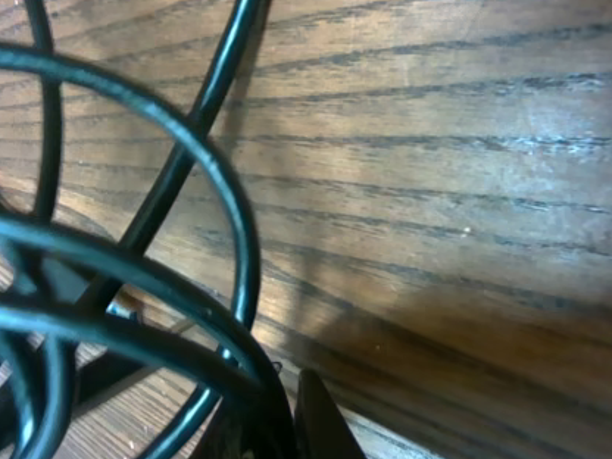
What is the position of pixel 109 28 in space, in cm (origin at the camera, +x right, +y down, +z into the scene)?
(-4.8, -4.9, 11.3)

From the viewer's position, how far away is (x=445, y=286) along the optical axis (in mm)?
80

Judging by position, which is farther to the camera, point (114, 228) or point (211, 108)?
point (114, 228)

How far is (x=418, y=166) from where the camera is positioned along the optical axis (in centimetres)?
7.7

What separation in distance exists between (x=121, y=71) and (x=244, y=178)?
0.04m

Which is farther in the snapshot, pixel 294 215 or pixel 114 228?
pixel 114 228

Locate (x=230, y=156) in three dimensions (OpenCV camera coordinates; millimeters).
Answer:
(-16, -15, 100)

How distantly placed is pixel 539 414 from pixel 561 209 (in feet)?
0.11

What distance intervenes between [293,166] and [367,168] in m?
0.02

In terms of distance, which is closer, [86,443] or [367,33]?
[367,33]

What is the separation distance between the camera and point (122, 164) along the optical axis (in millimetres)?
123

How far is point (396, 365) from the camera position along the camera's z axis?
3.51 inches

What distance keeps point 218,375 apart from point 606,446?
0.06 m

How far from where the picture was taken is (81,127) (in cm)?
13.0

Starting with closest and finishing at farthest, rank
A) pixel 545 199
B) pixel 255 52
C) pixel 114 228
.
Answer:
pixel 545 199 < pixel 255 52 < pixel 114 228

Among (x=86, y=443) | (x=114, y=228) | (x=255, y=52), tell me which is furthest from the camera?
(x=86, y=443)

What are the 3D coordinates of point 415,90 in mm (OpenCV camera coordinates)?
(17, -22, 74)

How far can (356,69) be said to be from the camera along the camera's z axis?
0.258ft

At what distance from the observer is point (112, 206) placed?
0.13m

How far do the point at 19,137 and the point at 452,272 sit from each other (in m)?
0.14

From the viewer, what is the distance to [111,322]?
0.227 feet

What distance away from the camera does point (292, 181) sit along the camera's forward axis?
0.09m

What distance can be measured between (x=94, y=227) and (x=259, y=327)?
0.07 m
